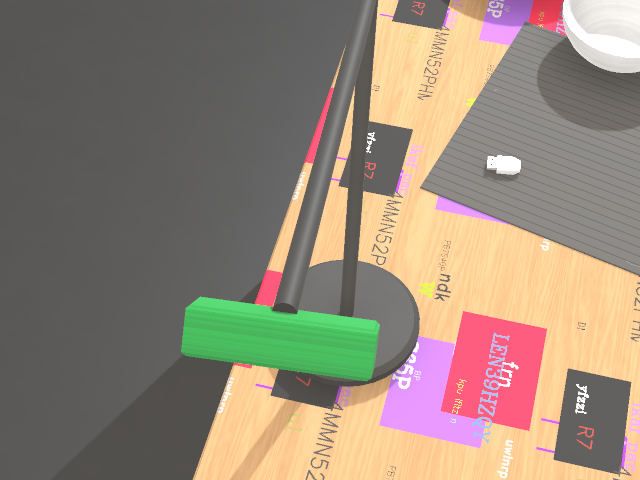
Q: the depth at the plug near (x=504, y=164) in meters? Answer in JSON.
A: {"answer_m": 1.180}
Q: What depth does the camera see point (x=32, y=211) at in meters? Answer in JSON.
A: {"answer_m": 2.011}
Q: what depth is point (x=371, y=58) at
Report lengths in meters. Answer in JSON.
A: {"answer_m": 0.892}
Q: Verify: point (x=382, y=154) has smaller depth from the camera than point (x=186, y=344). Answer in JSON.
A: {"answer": false}
